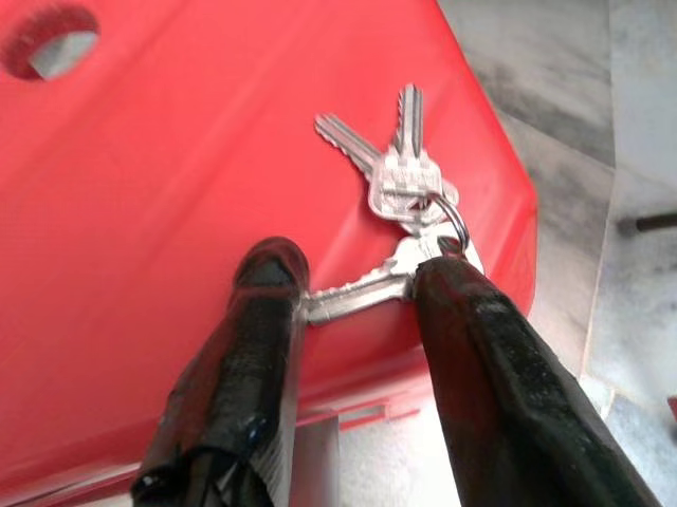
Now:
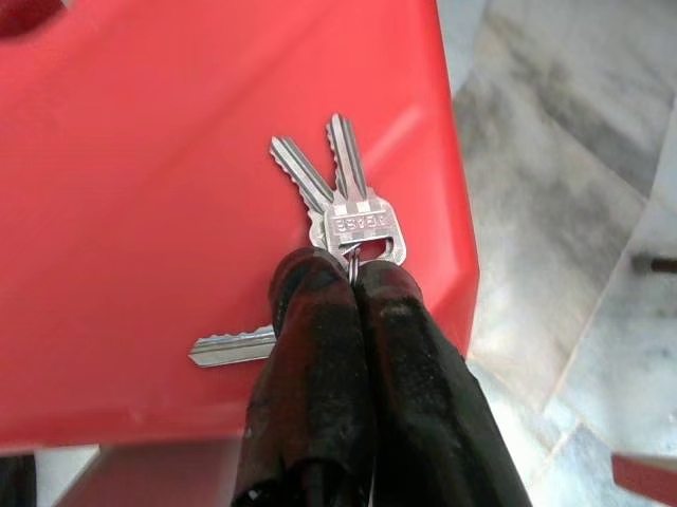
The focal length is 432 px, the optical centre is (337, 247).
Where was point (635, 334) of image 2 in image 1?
[641, 295]
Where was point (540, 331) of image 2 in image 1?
[552, 311]
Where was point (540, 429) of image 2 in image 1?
hidden
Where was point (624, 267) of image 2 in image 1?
[612, 234]
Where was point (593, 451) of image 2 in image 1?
[637, 418]
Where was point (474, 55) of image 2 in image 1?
hidden
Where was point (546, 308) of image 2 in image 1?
[552, 289]
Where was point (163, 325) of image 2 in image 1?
hidden
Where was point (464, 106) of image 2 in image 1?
hidden
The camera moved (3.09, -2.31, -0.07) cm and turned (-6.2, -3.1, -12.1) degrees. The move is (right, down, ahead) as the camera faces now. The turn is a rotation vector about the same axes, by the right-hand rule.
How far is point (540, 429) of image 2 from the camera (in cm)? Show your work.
Same point in image 1: hidden, so can't triangulate
Estimated depth ≈ 52.0 cm
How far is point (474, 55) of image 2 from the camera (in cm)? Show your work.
Same point in image 1: hidden, so can't triangulate
Estimated depth ≈ 64.7 cm
